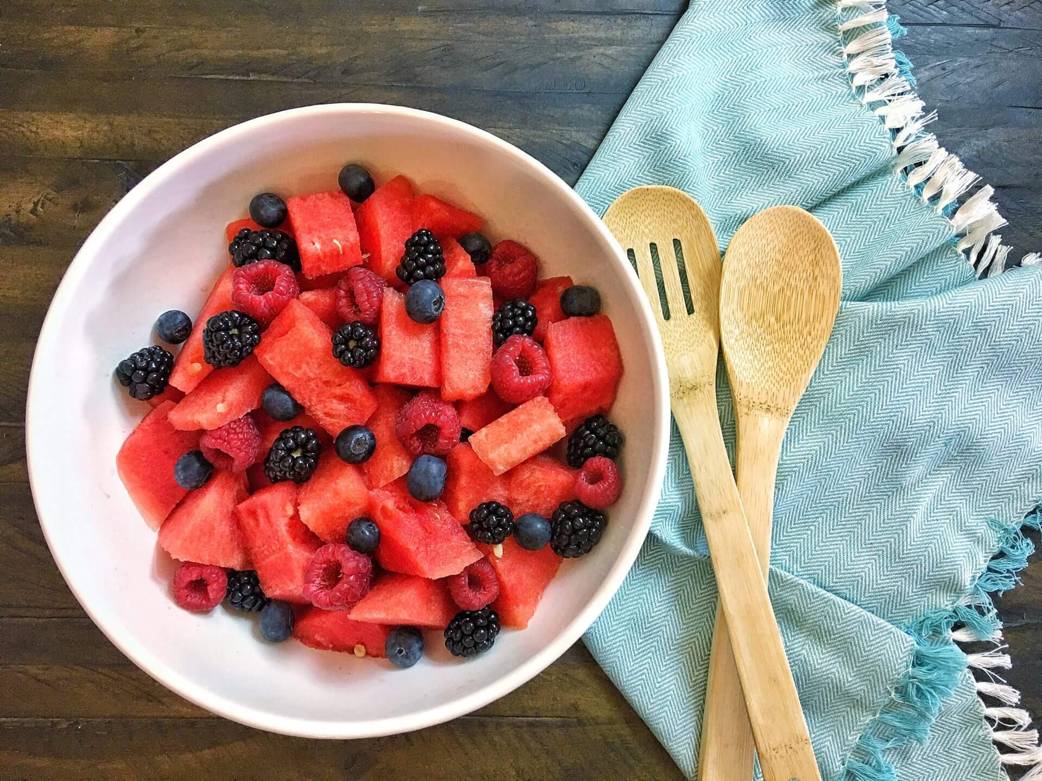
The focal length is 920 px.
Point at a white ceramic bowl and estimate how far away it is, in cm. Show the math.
Location: (177, 276)
Edge pixels: (198, 703), (417, 115)
Size in the image = sqrt((417 - 198)**2 + (703 - 115)**2) = 627 px
Actual size ~ 24.8 cm
Depth = focal length * actual size / size in the image = 920 * 24.8 / 627 = 36.4 cm
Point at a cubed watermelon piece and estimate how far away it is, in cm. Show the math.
Location: (313, 370)
Edge pixels: (274, 320), (356, 423)
Size in the image = sqrt((356 - 274)**2 + (423 - 320)**2) = 132 px
Actual size ~ 5.2 cm
Depth = focal length * actual size / size in the image = 920 * 5.2 / 132 = 36.2 cm
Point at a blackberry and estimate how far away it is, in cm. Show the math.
Location: (264, 248)
Edge pixels: (228, 245), (299, 251)
Size in the image = sqrt((299 - 228)**2 + (251 - 245)**2) = 71 px
Actual size ~ 2.9 cm
Depth = focal length * actual size / size in the image = 920 * 2.9 / 71 = 37.6 cm
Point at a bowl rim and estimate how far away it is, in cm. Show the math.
Location: (426, 712)
Edge pixels: (186, 150), (489, 702)
Size in the image = sqrt((489 - 186)**2 + (702 - 150)**2) = 630 px
Actual size ~ 23.6 cm
Depth = focal length * actual size / size in the image = 920 * 23.6 / 630 = 34.5 cm
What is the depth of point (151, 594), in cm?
37.2
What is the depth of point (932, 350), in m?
0.404
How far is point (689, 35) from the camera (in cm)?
41.6
